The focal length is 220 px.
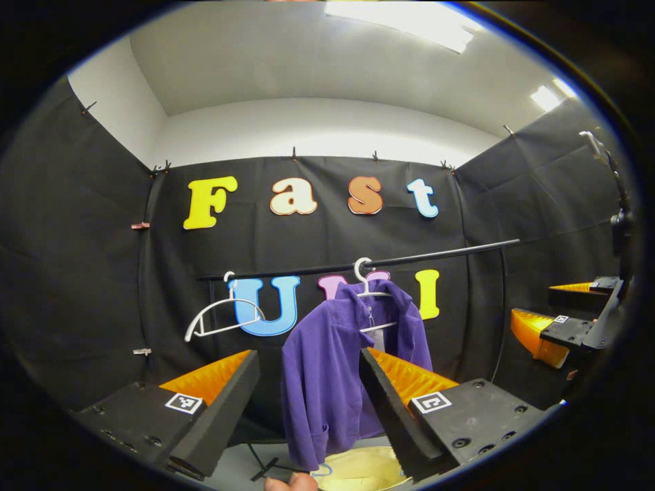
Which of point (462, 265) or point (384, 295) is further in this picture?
point (462, 265)

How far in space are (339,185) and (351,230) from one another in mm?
297

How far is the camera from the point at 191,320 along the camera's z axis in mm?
865

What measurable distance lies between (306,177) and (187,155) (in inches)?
42.53

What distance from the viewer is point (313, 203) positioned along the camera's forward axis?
3.630ft

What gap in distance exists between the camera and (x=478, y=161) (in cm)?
112.7

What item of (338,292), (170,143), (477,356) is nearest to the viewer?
(338,292)

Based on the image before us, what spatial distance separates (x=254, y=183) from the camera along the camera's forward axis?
1.076 metres

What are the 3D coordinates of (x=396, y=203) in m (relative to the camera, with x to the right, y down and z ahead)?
(0.392, -0.267, 1.164)

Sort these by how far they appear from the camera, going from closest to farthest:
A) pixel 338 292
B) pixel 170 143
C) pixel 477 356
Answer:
1. pixel 338 292
2. pixel 477 356
3. pixel 170 143

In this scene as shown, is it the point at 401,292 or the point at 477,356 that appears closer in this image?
the point at 401,292

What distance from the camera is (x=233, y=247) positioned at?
0.977 meters

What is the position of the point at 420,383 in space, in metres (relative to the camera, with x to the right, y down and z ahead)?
(0.054, 0.086, 0.090)

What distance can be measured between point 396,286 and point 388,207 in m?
0.761

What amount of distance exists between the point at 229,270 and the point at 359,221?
71.3 cm

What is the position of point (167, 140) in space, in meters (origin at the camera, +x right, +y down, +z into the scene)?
(-1.403, -1.095, 1.346)

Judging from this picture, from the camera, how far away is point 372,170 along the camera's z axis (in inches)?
47.60

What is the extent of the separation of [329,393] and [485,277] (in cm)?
108.4

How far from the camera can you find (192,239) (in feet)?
3.092

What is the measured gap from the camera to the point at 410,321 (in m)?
0.456

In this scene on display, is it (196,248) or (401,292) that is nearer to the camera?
(401,292)

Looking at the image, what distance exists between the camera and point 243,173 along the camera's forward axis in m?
1.082

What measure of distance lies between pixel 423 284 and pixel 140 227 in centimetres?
153.9
